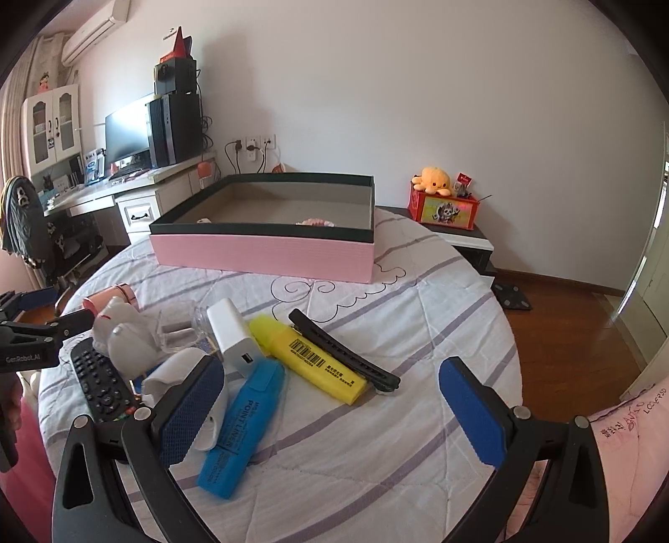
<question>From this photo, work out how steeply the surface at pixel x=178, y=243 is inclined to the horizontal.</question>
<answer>88 deg</answer>
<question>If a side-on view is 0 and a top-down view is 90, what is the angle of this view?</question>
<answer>34 deg</answer>
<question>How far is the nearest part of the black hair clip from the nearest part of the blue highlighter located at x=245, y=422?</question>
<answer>28 millimeters</answer>
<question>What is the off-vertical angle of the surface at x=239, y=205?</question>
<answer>87 deg</answer>
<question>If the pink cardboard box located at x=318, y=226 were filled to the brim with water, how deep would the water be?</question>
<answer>51 millimeters</answer>
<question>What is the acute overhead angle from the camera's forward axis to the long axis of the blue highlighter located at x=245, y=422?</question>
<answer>15 deg</answer>
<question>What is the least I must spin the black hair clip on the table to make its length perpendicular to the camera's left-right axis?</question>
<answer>52 deg</answer>
